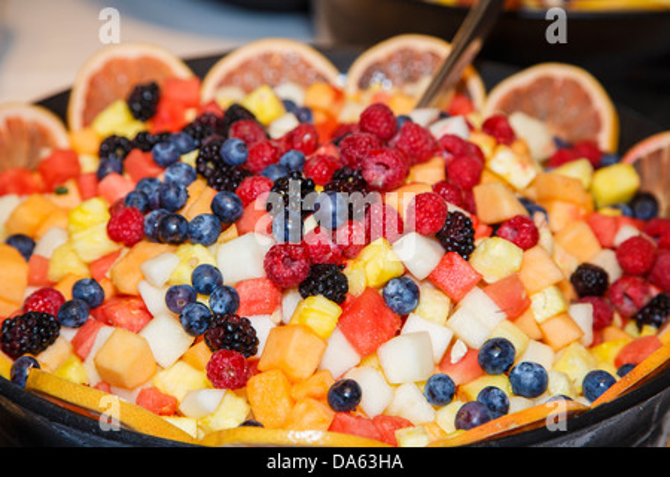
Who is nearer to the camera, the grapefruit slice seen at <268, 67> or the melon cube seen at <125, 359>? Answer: The melon cube is closer.
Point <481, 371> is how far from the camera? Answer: I'd estimate 477 millimetres.
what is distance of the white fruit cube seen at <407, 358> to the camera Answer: It's 458 millimetres away.
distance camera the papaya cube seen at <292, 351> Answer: 451 millimetres.
